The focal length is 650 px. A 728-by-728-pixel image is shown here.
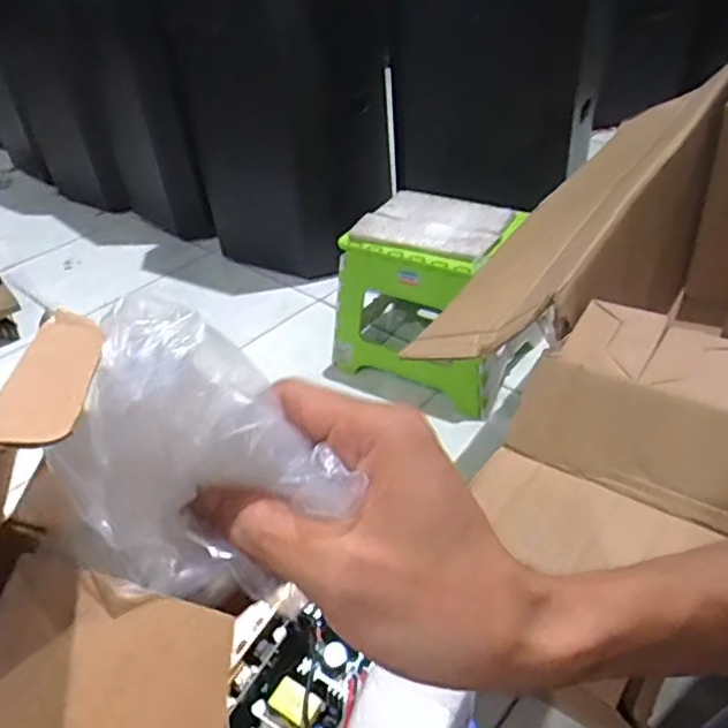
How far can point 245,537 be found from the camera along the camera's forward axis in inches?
7.82

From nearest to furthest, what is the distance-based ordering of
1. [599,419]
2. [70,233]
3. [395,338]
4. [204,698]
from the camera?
[204,698], [599,419], [395,338], [70,233]

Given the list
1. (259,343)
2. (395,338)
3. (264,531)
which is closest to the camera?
(264,531)

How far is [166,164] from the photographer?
5.103 feet

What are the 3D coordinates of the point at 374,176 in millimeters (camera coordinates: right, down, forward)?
(25, -432, 1491)

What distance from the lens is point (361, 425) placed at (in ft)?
0.683

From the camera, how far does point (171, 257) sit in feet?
5.400

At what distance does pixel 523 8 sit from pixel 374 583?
37.82 inches

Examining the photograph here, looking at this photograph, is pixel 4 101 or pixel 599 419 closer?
pixel 599 419

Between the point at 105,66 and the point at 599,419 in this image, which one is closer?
the point at 599,419

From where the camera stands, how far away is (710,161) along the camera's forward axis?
2.858ft

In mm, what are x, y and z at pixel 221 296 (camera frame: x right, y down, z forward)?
(-326, -154, 1480)

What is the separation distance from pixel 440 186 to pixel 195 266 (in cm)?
72.8

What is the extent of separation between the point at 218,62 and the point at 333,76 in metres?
0.239

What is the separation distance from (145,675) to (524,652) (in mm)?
109

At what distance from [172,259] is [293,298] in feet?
1.418

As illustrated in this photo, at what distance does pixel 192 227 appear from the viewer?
1632 millimetres

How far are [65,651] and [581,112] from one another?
4.150ft

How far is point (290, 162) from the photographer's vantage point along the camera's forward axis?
52.43 inches

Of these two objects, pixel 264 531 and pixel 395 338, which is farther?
pixel 395 338

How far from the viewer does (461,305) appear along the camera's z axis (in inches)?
29.78

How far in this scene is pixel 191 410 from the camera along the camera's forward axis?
0.629 ft

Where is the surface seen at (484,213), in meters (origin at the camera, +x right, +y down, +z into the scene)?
(0.194, -0.242, 1.041)
